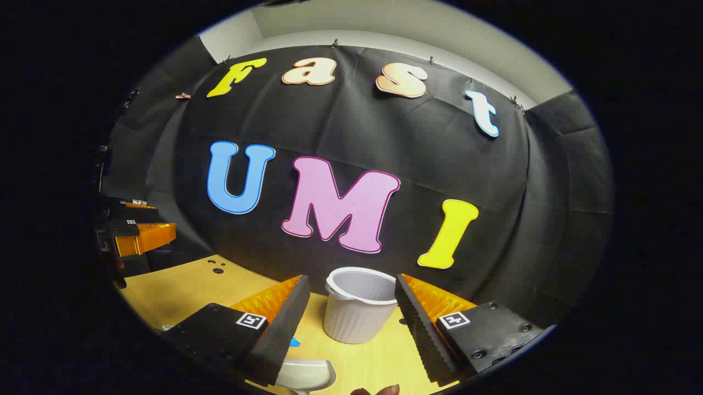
camera range to the garbage bin at x=360, y=307: 32 cm
farthest of the point at x=385, y=184 and the point at x=256, y=270: The point at x=256, y=270
measured depth of the point at x=369, y=175: 56 cm
